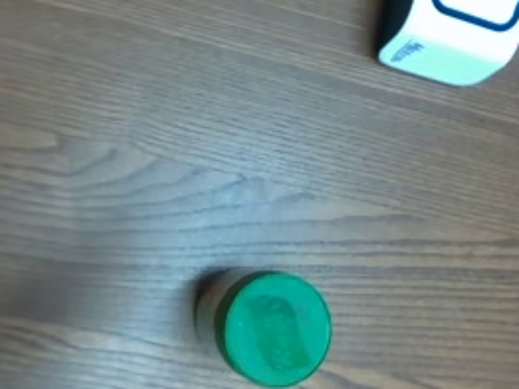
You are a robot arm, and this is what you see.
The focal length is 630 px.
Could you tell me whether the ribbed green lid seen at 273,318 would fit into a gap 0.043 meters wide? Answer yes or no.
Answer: No
